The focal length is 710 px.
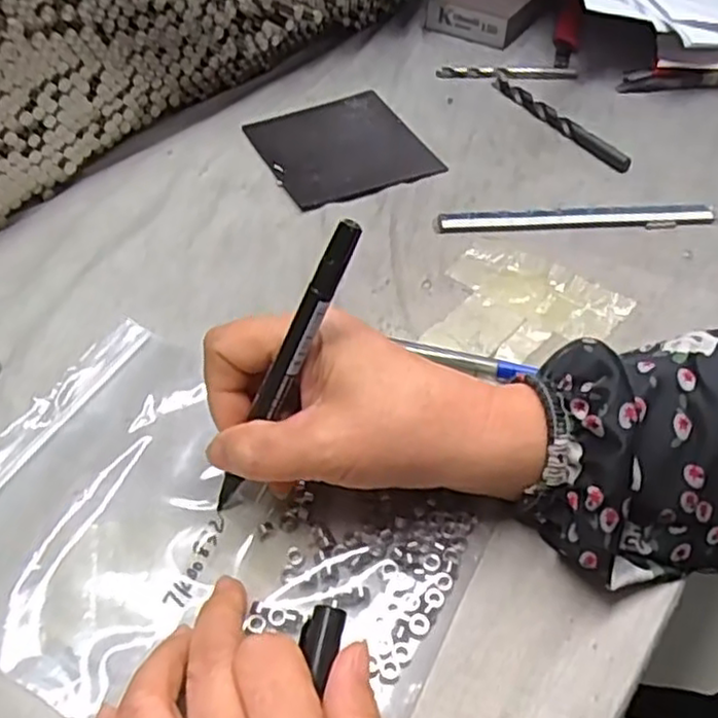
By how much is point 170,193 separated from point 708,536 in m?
0.333

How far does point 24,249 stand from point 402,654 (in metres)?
0.298

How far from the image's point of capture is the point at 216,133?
466 millimetres

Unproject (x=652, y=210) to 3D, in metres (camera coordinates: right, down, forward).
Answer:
(0.170, -0.086, 0.412)

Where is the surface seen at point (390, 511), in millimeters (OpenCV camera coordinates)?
(13, 62, 287)

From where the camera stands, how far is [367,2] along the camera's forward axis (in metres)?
0.540

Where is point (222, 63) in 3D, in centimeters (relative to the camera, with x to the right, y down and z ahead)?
(-9.3, -20.2, 48.5)

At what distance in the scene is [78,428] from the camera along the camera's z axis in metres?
0.312

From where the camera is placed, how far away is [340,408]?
24.7cm

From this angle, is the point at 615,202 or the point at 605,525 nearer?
the point at 605,525

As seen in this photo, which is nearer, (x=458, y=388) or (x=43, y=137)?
(x=458, y=388)

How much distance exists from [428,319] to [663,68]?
0.289 meters

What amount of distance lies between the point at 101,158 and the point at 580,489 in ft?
1.153

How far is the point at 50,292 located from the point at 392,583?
0.764 ft

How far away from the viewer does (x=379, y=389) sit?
0.815 ft

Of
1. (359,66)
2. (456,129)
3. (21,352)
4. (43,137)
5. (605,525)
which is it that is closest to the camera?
(605,525)

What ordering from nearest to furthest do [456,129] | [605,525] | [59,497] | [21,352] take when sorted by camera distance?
[605,525] < [59,497] < [21,352] < [456,129]

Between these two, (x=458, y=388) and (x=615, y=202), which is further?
(x=615, y=202)

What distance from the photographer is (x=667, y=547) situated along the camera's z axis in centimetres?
26.5

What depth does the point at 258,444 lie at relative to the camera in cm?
24.9

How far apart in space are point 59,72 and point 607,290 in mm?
322

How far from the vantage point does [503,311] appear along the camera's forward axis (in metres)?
0.366

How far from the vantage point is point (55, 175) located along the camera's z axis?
41.2 centimetres
